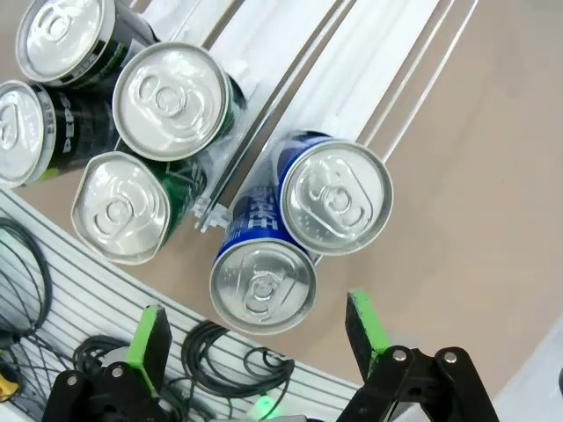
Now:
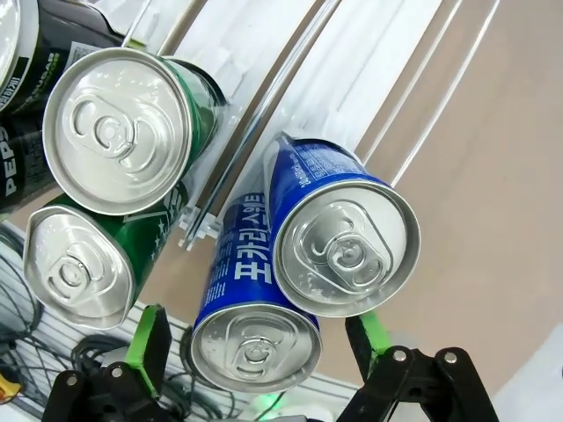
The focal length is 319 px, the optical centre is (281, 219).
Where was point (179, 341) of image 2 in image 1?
[180, 344]
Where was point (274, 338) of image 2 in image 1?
[278, 273]
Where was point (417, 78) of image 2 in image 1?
[404, 92]
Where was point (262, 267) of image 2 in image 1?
[270, 221]
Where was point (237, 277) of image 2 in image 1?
[250, 227]
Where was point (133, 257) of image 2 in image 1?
[170, 199]
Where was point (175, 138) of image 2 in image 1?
[215, 107]
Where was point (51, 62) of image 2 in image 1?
[118, 50]
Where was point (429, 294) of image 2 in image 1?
[421, 291]
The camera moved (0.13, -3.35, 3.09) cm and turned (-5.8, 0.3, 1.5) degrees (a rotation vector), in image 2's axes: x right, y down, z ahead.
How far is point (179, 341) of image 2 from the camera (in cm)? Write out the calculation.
Same point in image 1: (180, 344)
Lens distortion: too large to triangulate
Depth ≈ 46.4 cm
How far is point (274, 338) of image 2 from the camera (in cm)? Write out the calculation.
Same point in image 1: (278, 273)
Lens distortion: small
Without the rotation = (278, 273) rotated by (5.8, -0.3, -1.5) degrees = (277, 240)
Disparity in y = 240 − 338 = -98 px
Pixels from centre = 240 − 219 = 21 px
Depth = (focal length × move down − pixels from centre × move ahead) / disparity = (319 × (-3.35) − 21 × 3.09) / (-98) = (-1068.65 − 64.89) / (-98) = -1133.54 / (-98) = 11.6 cm
